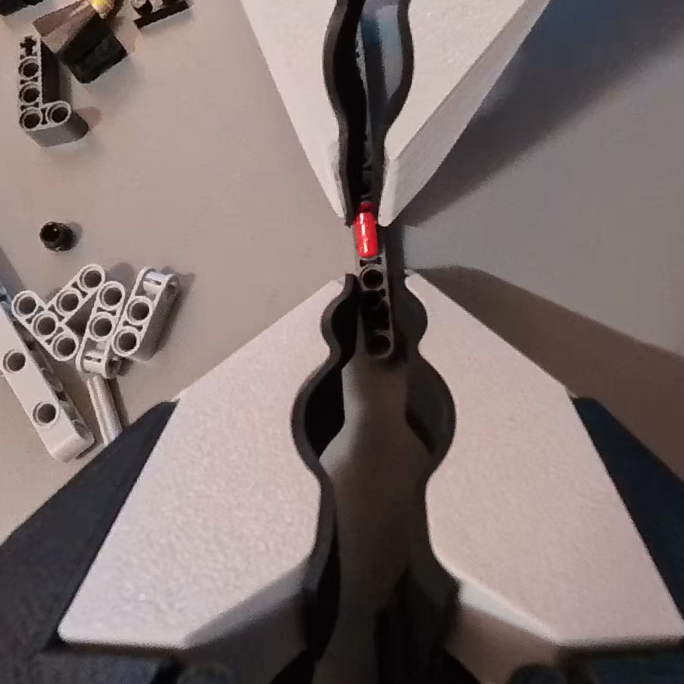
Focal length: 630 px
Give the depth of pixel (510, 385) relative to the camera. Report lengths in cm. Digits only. 9.6
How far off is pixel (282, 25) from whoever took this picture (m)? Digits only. 0.114
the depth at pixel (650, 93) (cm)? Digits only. 15.3
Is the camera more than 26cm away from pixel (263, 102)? no
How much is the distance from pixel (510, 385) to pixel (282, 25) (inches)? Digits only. 3.0
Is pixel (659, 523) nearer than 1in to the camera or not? no
